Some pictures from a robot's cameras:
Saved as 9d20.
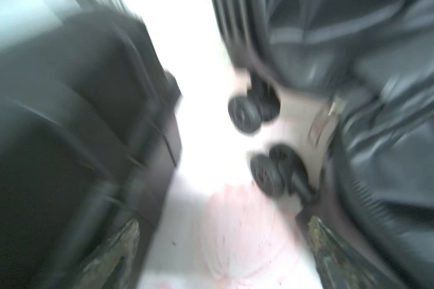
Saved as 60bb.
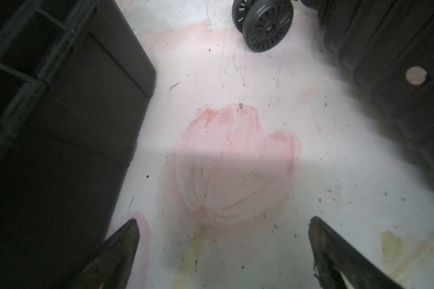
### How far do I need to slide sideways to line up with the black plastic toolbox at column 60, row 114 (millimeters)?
left: 98 mm

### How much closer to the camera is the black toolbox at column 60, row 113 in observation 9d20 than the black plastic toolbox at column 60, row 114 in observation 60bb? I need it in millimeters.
27 mm

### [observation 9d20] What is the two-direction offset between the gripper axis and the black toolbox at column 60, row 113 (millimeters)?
left: 73 mm / up: 60 mm

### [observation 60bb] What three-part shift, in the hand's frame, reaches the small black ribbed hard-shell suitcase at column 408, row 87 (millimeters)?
right: 113 mm / up: 62 mm / forward: 44 mm

